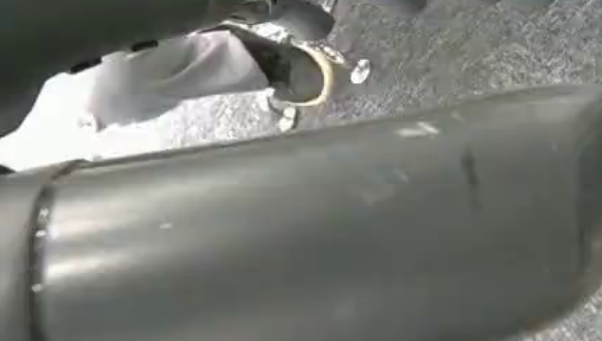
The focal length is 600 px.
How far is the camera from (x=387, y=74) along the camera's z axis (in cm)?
98.0

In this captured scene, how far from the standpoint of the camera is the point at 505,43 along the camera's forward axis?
2.631ft

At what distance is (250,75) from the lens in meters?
0.923

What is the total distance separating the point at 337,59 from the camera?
41.97 inches

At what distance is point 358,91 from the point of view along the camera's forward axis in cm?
102.7

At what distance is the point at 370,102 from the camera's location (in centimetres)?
99.0

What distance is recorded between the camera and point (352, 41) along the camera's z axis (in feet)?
3.572
